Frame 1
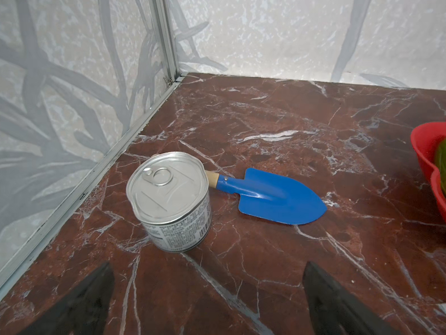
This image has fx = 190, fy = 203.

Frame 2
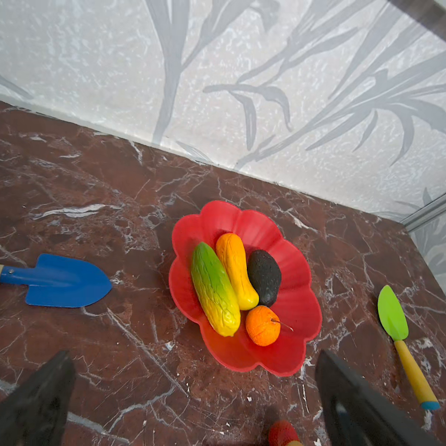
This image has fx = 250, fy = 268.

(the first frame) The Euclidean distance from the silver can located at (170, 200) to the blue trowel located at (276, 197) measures 12.4 centimeters.
